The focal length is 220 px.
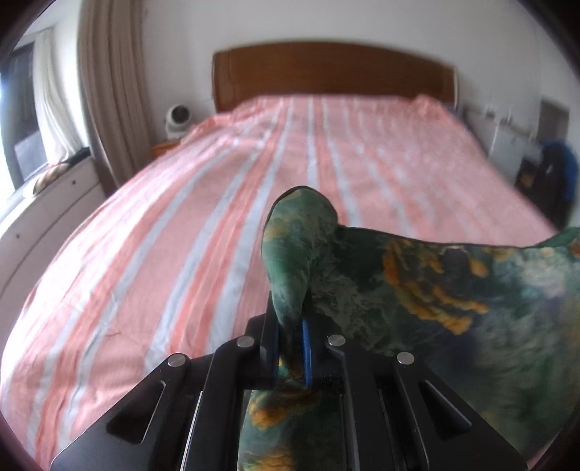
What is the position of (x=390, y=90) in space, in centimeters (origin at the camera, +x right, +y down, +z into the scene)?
(74.2, -109.8, 121.5)

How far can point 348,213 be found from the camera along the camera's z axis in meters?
0.449

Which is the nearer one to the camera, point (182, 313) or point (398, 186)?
point (182, 313)

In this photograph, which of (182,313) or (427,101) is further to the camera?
(427,101)

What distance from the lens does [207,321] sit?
0.256 metres

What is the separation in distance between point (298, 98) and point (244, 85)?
44.2 centimetres

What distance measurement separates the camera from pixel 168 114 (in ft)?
4.444

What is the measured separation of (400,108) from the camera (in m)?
1.166

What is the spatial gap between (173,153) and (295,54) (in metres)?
1.130

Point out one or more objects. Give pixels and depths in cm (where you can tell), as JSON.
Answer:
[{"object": "small round white gadget", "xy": [178, 121], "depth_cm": 143.6}, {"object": "brown wooden headboard", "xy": [334, 73], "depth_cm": 122.0}, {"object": "window", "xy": [22, 109]}, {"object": "big cloth", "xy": [417, 290]}, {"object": "bed", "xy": [181, 236], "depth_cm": 39.7}]

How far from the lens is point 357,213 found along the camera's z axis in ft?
1.467

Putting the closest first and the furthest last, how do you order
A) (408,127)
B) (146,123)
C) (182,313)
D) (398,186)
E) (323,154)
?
(182,313) → (398,186) → (323,154) → (408,127) → (146,123)

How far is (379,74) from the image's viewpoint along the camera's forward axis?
3.844 feet

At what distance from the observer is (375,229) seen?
1.327 ft

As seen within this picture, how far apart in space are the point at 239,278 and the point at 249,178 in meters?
0.355

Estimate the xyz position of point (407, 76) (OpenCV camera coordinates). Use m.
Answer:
(0.891, -1.227, 1.137)

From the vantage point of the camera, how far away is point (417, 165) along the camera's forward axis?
68.1 centimetres

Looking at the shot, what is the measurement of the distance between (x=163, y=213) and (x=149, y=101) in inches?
69.39
